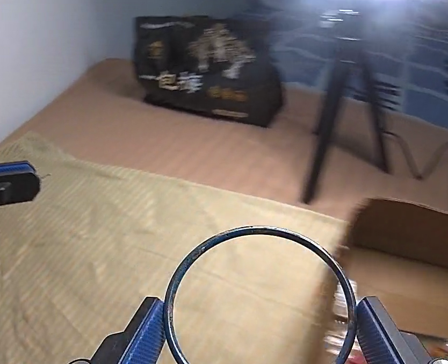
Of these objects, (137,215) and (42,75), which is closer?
(137,215)

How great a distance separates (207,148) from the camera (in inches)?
16.97

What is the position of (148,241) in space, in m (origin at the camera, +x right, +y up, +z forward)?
(-0.076, -0.058, 0.323)

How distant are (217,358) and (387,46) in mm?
835

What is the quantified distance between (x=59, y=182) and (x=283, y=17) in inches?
32.77

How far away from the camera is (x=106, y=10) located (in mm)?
639

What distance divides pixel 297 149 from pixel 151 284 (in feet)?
0.811

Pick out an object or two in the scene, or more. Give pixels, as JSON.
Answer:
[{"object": "bangle", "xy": [262, 319]}]

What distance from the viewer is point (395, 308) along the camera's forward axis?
23.1 centimetres

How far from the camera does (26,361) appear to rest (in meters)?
0.233

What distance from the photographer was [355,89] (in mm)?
551

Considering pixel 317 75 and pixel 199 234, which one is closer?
pixel 199 234

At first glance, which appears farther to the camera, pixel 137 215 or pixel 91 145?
pixel 91 145

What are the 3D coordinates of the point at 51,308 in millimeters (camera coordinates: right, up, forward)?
(-171, -116, 272)

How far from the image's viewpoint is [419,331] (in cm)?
21.3

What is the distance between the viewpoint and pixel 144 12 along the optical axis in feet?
2.408

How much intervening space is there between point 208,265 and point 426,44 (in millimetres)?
914

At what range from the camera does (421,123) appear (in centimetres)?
44.3
